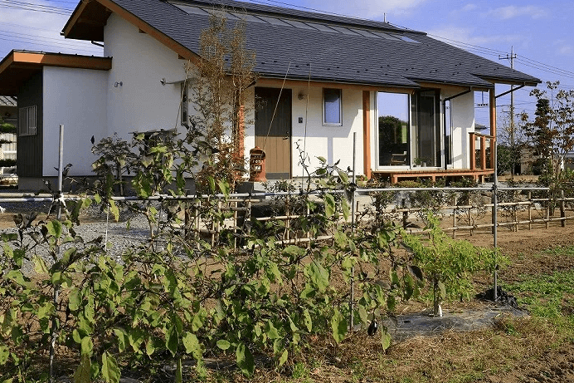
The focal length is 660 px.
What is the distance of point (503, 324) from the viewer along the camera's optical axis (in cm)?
546

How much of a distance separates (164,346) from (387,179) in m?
12.7

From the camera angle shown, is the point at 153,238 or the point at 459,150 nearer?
the point at 153,238

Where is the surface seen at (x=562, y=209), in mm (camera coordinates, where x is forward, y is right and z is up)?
(13052, 5347, -352)

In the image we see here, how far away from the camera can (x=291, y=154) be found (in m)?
15.0

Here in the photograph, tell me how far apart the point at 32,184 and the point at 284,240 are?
11.5 m

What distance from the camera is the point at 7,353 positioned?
303 cm

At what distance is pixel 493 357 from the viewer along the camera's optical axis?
15.4 ft

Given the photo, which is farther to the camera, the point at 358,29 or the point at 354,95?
the point at 358,29

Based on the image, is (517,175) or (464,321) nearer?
(464,321)

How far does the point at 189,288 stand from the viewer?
3.79m

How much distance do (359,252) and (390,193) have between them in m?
6.40

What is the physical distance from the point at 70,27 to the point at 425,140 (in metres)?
10.0

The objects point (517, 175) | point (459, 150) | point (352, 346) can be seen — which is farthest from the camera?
point (517, 175)

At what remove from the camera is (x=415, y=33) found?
23003 mm

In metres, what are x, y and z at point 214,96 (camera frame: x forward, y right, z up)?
(12.67, -1.41, 1.83)

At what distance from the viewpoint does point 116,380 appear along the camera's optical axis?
3.15 m

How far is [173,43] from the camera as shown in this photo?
1328cm

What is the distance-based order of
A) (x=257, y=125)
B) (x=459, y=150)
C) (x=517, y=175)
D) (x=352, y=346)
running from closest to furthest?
(x=352, y=346) < (x=257, y=125) < (x=459, y=150) < (x=517, y=175)

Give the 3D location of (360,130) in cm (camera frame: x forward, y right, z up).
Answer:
(1581, 175, 147)

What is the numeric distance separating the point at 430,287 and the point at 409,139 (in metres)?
11.9

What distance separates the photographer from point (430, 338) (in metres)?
5.07

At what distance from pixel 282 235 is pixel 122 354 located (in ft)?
12.1
